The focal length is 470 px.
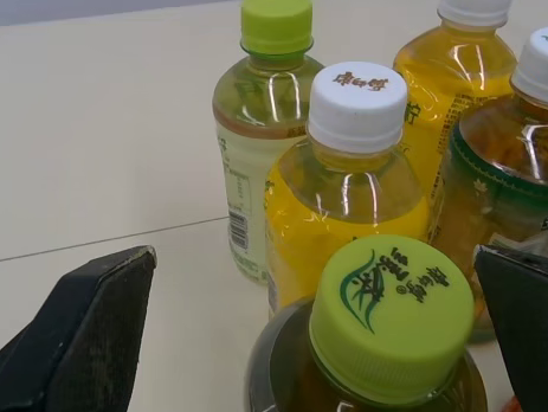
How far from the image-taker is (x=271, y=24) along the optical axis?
184 millimetres

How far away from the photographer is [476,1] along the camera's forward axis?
0.20 meters

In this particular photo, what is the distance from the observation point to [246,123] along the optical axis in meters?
0.20

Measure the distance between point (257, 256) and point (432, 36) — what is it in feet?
0.47

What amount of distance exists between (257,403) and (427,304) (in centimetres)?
4.6

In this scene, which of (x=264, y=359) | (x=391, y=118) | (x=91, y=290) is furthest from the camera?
(x=391, y=118)

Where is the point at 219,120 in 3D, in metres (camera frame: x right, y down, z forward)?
(-0.025, -0.039, 0.215)

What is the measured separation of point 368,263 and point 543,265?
1.23 inches

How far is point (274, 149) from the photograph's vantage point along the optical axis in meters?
0.21

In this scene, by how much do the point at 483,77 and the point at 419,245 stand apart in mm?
148

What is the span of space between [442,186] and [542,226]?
0.04 metres

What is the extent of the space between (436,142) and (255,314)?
0.14 m

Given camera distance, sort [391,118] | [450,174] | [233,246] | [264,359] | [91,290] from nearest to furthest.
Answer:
[91,290] < [264,359] < [391,118] < [450,174] < [233,246]

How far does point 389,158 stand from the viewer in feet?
0.51

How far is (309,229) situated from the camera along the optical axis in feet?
0.53

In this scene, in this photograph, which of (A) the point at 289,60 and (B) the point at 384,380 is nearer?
(B) the point at 384,380

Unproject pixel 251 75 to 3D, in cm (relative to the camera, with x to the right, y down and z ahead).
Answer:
(-1.0, -5.6, 20.2)

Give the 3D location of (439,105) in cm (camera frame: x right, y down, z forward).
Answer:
(7.9, -4.8, 22.2)

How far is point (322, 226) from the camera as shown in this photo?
0.519ft

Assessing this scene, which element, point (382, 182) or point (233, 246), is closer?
point (382, 182)

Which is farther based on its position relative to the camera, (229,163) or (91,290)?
(229,163)

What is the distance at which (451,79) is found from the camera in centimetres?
21.7

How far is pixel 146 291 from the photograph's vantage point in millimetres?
97
